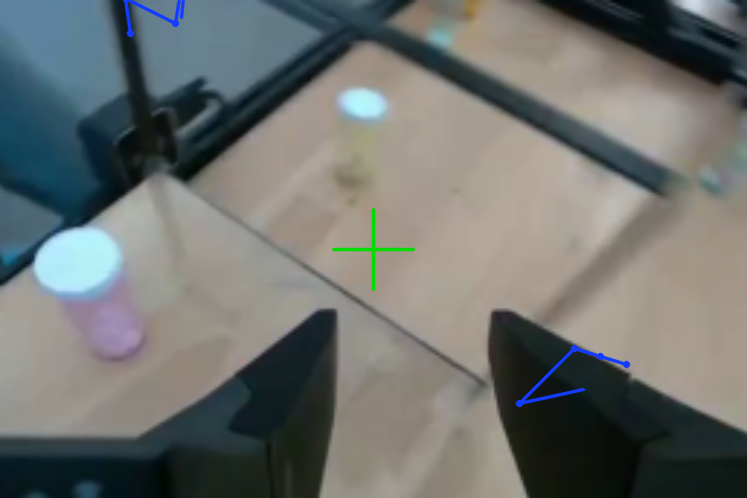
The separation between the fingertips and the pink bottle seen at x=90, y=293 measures 12 cm.
